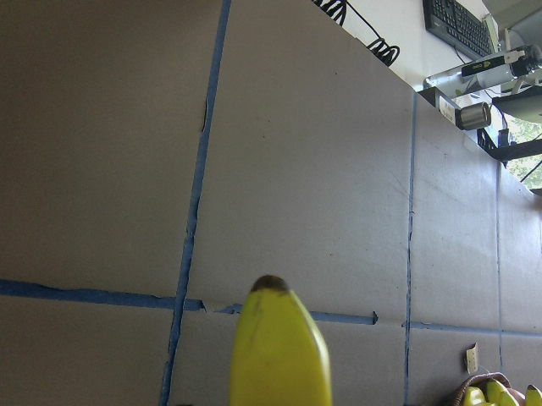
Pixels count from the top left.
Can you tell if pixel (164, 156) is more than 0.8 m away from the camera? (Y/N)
N

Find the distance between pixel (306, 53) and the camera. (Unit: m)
0.499

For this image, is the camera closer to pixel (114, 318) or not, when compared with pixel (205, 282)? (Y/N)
Y

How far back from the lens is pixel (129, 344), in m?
0.310

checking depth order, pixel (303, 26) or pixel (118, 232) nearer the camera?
pixel (118, 232)

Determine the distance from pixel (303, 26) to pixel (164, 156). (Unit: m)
0.276

